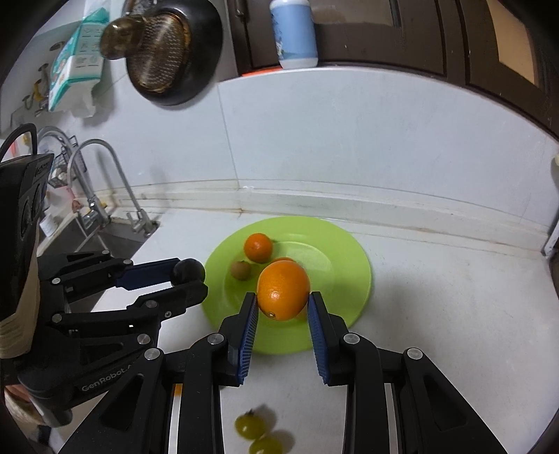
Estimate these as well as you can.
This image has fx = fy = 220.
Operator: Depth to the large orange at (284, 290), please. (in inches)
Robot: 4.2 in.
Operator: closer to camera: the plate at (349, 272) or pixel (266, 229)?
Robot: The plate at (349, 272).
Operator: What's the distance to pixel (155, 156) from the camera position (inches)?
Robot: 15.6 in.
Operator: Of the two, pixel (304, 286) and pixel (236, 200), which one is farther back?
Robot: Pixel (236, 200).
